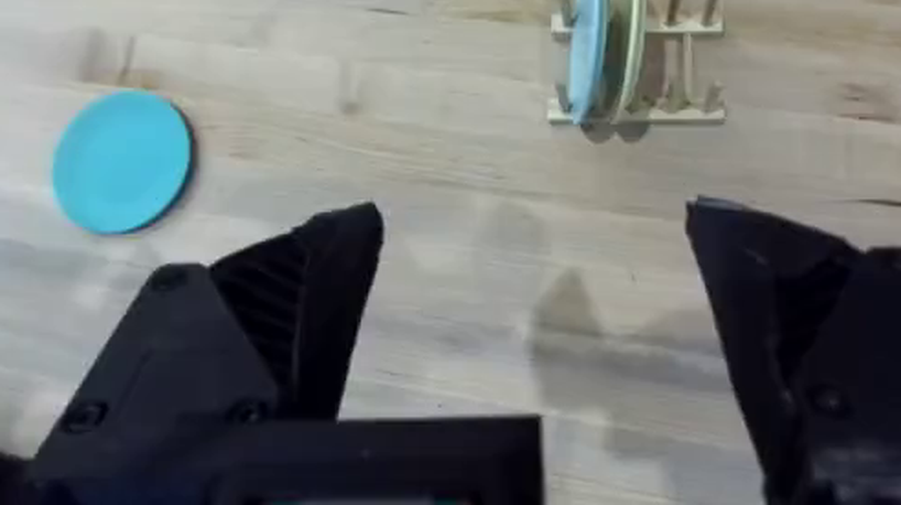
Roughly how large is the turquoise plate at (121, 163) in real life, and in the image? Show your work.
Actual span ≈ 11.7 cm
Edge pixels: (124, 90), (124, 233)
Apparent span = 233 - 90 = 143 px
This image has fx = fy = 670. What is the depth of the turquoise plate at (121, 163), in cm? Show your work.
Depth = focal length · actual span / apparent span = 670 · 11.7 / 143 = 54.8 cm
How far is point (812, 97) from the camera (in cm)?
48.5
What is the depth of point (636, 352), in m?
0.460
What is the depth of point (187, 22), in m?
0.557
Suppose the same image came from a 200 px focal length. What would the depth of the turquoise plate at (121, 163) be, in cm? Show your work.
Depth = focal length · actual span / apparent span = 200 · 11.7 / 143 = 16.4 cm
